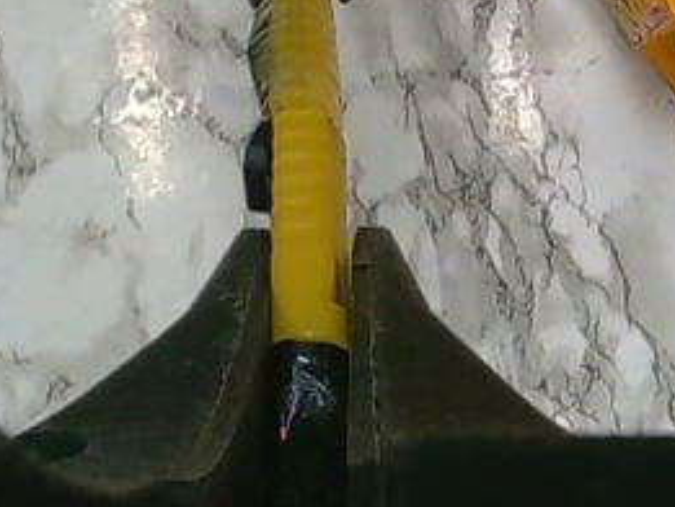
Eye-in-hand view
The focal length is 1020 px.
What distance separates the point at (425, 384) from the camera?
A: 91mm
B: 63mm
A: 91mm

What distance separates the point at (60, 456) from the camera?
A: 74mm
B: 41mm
A: 74mm

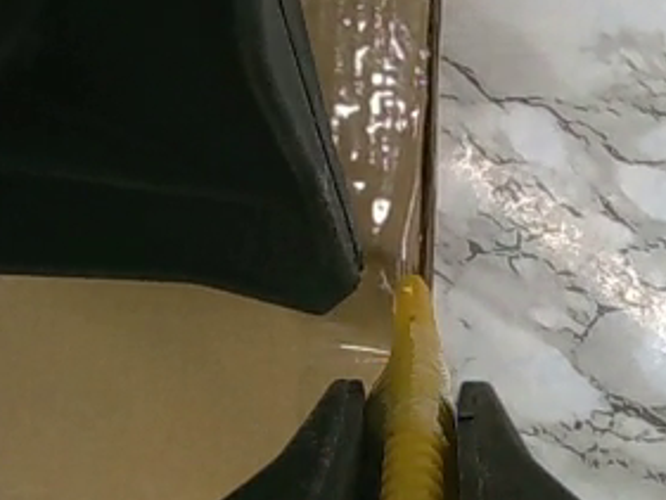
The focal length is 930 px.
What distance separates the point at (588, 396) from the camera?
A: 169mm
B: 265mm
B: 265mm

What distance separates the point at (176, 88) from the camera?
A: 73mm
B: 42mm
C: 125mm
C: 125mm

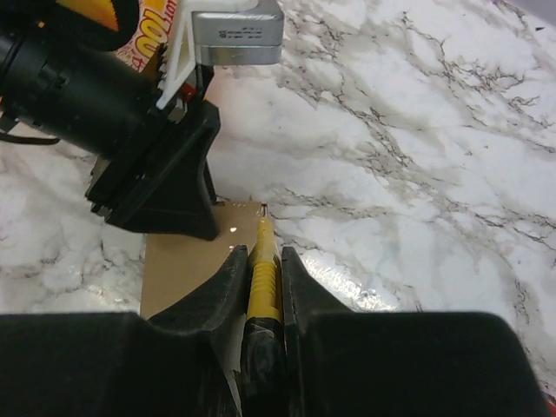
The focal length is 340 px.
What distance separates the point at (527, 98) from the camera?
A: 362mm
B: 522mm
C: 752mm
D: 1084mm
A: 362mm

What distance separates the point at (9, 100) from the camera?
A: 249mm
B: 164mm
B: 164mm

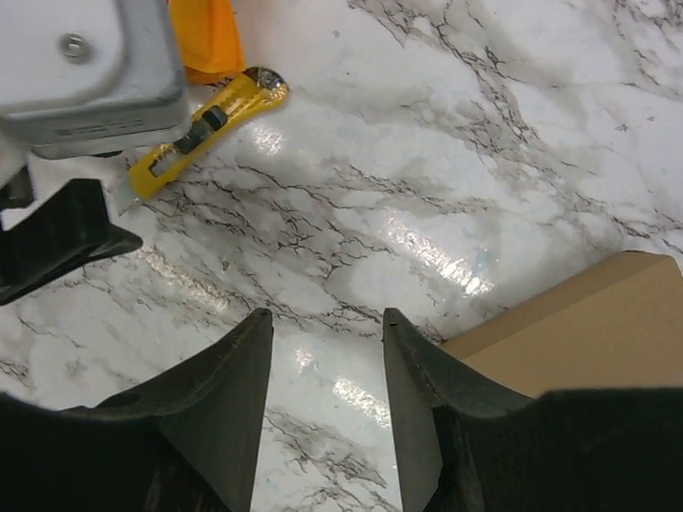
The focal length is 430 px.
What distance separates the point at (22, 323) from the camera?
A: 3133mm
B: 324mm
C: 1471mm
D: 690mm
B: 324mm

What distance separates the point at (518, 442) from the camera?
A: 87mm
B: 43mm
B: 43mm

